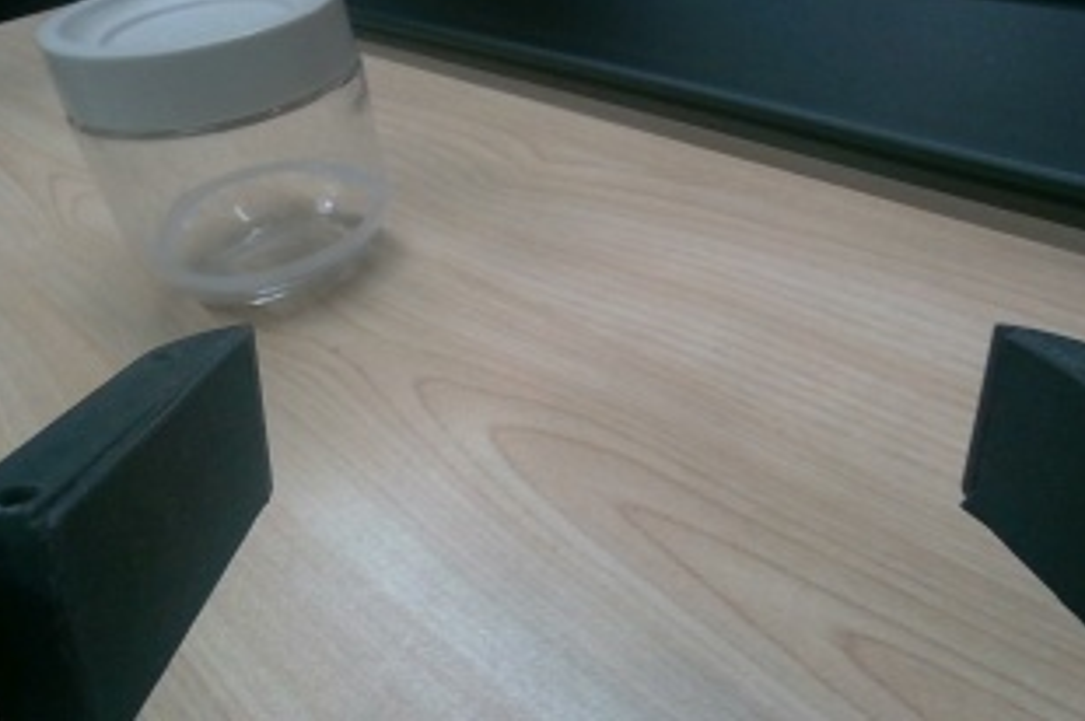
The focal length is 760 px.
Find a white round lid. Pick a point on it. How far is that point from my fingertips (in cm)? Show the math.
Where the fingertips would meet: pixel (608, 344), depth ≈ 11.2 cm
White round lid: pixel (190, 50), depth ≈ 17.7 cm
Ahead = object depth - fingertip depth = 17.7 - 11.2 = 6.5 cm
Right of the fingertips ≈ -9.2 cm
Down from the fingertips ≈ -6.5 cm
Straight-line distance = sqrt(ahead^2 + right^2 + down^2) = sqrt(6.5^2 + (-9.2)^2 + (-6.5)^2) = 13.0 cm
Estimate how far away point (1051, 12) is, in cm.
34.8
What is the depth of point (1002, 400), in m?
0.082
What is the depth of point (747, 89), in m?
0.309
